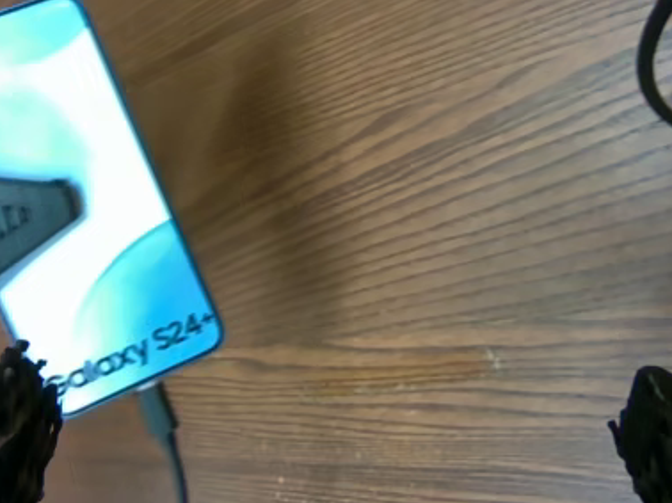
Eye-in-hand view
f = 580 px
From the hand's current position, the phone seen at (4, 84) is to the left.
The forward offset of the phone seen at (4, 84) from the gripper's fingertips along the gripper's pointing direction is 5.7 in.
